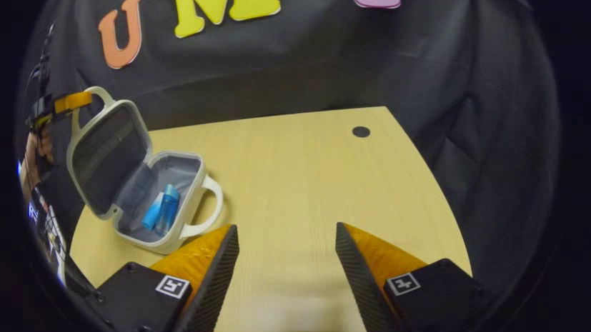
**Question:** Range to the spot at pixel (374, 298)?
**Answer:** 3.1 inches.

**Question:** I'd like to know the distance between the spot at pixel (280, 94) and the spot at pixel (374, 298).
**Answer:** 28.4 inches.

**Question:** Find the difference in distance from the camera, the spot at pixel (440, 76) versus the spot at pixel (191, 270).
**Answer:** 22.1 inches.

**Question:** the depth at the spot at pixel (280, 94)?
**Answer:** 28.1 inches.

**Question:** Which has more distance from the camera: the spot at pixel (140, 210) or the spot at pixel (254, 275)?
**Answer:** The spot at pixel (140, 210).

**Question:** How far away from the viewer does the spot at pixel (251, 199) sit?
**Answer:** 20.3 inches.

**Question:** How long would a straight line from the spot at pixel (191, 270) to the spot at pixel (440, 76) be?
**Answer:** 36.3 inches.

